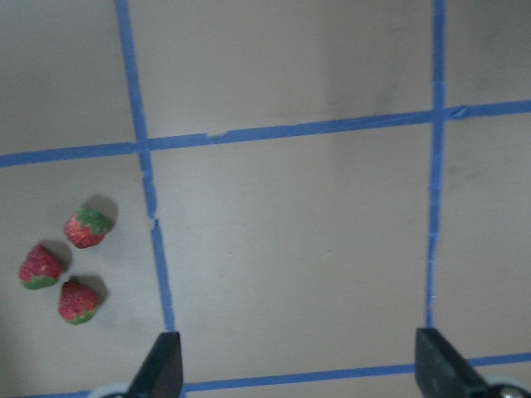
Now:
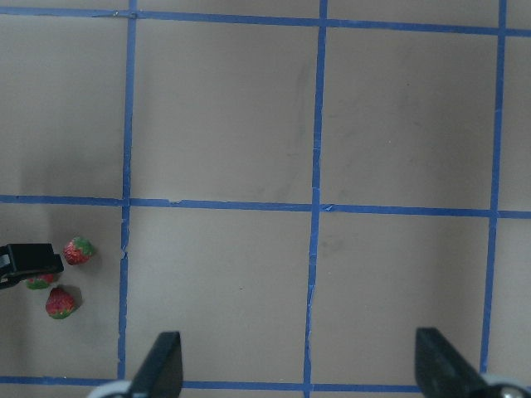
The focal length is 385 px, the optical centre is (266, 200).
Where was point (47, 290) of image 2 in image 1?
[57, 287]
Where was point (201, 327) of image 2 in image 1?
[279, 308]
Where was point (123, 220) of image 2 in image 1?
[143, 173]
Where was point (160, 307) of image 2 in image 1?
[219, 288]
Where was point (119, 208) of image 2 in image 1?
[134, 156]
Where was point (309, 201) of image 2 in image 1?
[428, 106]
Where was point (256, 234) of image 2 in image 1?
[347, 168]
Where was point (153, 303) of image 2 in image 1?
[207, 284]
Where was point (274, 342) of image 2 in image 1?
[384, 315]
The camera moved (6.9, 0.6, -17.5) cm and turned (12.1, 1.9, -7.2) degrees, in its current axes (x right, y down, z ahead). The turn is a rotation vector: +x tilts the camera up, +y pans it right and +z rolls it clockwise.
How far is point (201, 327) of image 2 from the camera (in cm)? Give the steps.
Same point in image 1: (279, 308)
Lens distortion: small
Without the rotation = (279, 308) rotated by (-12.1, -1.9, 7.2) degrees = (247, 403)
Shift in y = 403 - 327 = 76 px
Pixels from centre = 403 - 200 = 203 px
Depth = (focal length * move down - pixels from centre * move ahead) / shift = (385 * 0.6 - 203 * (-17.5)) / 76 = (231 - (-3552.5)) / 76 = 3783.5 / 76 = 49.8 cm
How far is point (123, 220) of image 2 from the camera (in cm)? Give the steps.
Same point in image 1: (143, 173)
Lens distortion: small
Without the rotation = (143, 173) rotated by (-12.1, -1.9, 7.2) degrees = (128, 238)
Shift in y = 238 - 220 = 18 px
Pixels from centre = 238 - 200 = 38 px
Depth = (focal length * move down - pixels from centre * move ahead) / shift = (385 * 0.6 - 38 * (-17.5)) / 18 = (231 - (-665)) / 18 = 896 / 18 = 49.8 cm
